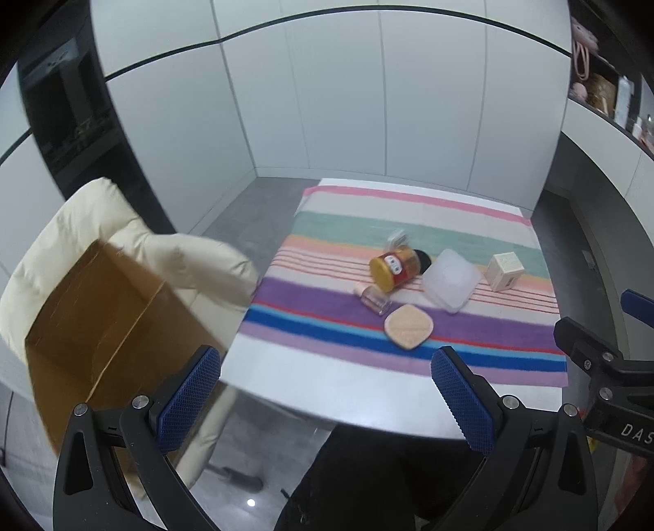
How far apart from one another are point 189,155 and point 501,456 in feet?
4.702

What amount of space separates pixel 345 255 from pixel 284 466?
2.096 ft

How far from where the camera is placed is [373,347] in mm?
334

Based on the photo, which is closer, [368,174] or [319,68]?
[319,68]

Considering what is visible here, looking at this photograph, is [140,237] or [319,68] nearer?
[140,237]

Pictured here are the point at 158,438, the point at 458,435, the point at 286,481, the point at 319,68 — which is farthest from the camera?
the point at 319,68

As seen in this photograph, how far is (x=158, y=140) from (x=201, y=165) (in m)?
0.325

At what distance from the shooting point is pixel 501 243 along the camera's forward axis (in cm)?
43.4

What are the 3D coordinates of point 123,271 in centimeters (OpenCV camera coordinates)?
(-38.3, 0.6, 35.9)

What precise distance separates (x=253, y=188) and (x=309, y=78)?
0.808 metres

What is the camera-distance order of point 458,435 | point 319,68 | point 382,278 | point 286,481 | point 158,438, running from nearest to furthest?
1. point 158,438
2. point 458,435
3. point 382,278
4. point 286,481
5. point 319,68

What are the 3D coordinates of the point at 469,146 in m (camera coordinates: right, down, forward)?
(0.704, -0.597, 0.996)

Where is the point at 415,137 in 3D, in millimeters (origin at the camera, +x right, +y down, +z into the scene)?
(443, -647, 1094)

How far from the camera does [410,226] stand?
488 mm

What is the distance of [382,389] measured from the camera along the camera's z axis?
294 mm

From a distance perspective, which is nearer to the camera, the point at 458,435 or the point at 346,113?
the point at 458,435

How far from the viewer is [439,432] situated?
0.797ft

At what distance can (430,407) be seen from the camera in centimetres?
26.7

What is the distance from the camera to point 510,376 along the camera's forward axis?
0.267 m

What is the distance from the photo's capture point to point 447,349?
0.097 m

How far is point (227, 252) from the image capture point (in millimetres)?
406

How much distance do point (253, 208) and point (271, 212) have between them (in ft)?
0.473

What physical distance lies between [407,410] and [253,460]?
60.3 cm
